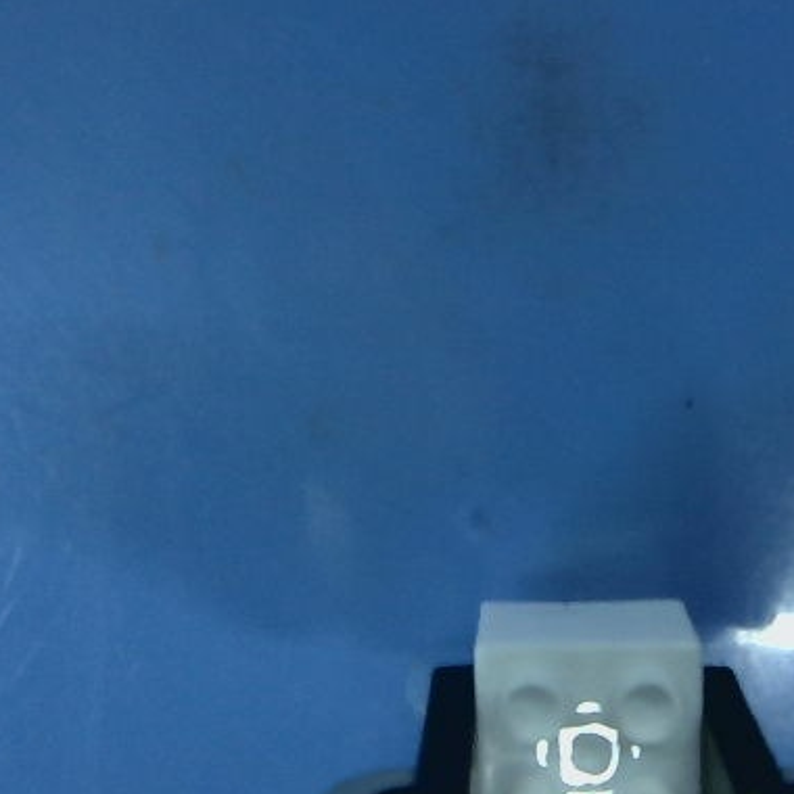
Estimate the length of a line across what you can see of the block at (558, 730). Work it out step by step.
True size ≈ 3.1 cm
Edge pixels: (477, 730), (698, 730)
Apparent size = 698 − 477 = 221 px
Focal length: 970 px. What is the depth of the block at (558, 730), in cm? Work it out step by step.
Depth = focal length × true size ÷ apparent size = 970 × 3.1 ÷ 221 = 13.6 cm
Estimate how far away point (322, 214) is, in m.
0.15
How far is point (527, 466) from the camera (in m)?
0.15
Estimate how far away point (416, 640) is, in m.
0.16
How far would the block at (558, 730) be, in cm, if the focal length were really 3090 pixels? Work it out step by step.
Depth = focal length × true size ÷ apparent size = 3090 × 3.1 ÷ 221 = 43.3 cm
